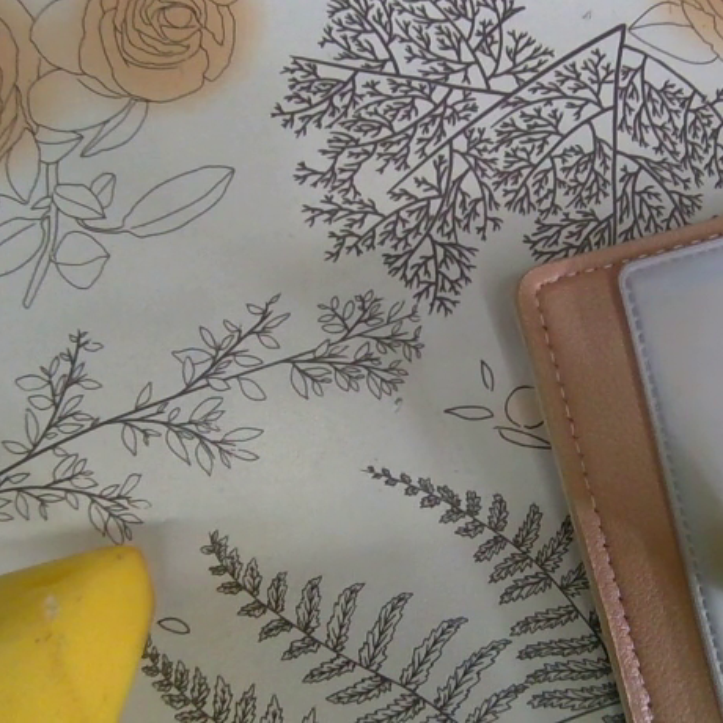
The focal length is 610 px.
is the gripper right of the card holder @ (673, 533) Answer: nope
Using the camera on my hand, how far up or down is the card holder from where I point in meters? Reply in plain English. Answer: Estimate: 0.002 m up.
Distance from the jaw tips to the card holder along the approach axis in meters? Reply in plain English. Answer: I'd say 0.006 m.
